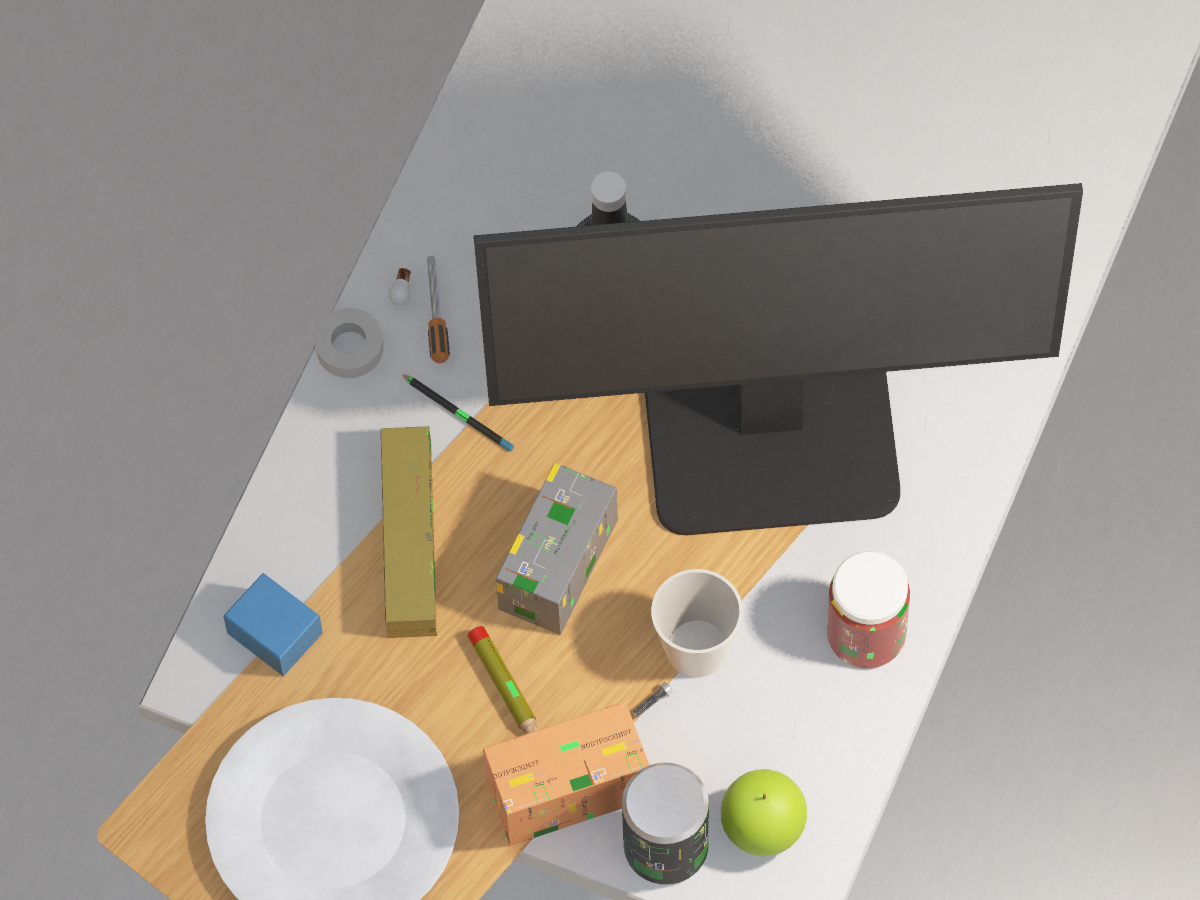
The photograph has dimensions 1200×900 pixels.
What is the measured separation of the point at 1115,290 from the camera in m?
5.279

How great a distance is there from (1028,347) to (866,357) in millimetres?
143

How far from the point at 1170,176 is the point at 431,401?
1.166m

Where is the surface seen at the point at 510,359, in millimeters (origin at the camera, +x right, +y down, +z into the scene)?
(-77, -78, 4259)

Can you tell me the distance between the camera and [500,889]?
16.425ft

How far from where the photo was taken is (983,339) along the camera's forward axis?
4.305 m

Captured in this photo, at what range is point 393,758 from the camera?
4.338 meters

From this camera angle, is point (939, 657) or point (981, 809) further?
point (981, 809)

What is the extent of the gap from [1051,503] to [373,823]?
3.679ft

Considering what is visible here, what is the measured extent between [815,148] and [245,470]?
0.891 meters

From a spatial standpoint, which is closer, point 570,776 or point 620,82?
point 570,776

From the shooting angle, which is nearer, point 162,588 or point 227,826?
point 227,826

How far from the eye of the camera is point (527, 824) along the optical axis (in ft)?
14.035

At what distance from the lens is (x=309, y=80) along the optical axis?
17.737ft

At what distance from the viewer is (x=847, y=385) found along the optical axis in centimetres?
448.2

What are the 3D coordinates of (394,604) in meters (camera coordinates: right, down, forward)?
(-0.182, 0.136, 4.368)

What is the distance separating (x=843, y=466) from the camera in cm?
444.7
